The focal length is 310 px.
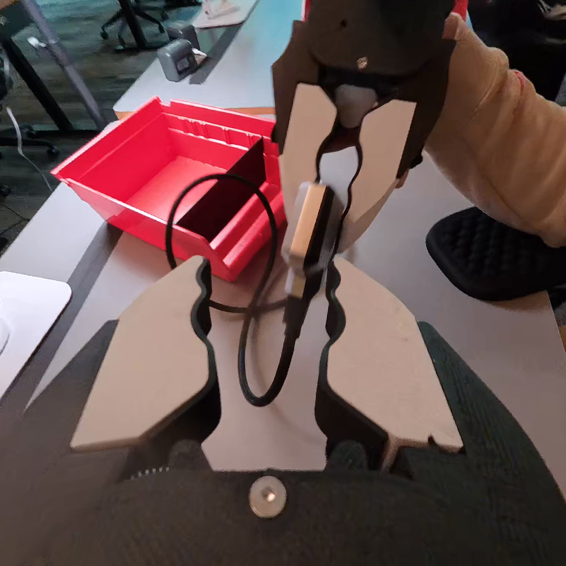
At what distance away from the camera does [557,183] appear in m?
0.30

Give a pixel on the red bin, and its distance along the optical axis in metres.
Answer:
[155, 167], 0.549 metres

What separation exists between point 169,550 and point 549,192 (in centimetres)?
39.6

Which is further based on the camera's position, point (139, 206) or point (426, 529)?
point (139, 206)

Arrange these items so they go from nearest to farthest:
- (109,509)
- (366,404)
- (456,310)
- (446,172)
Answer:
(109,509), (366,404), (446,172), (456,310)

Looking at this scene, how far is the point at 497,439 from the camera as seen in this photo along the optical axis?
0.06 meters

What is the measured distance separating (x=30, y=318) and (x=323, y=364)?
485 millimetres

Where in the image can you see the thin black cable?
(243, 366)

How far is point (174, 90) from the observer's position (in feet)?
2.33

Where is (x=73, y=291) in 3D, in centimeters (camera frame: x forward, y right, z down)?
(43.2, -29.9, 1.3)

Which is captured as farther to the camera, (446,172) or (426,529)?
(446,172)

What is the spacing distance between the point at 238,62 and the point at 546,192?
72.3cm

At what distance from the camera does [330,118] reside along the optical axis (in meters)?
0.18

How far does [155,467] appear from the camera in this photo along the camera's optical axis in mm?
65

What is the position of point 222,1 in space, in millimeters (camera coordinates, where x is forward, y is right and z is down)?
(985, -197, -891)

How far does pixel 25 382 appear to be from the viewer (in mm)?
363

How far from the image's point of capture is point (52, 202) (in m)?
0.55

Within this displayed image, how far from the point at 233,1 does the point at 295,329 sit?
48.29 inches

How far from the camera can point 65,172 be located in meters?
0.43
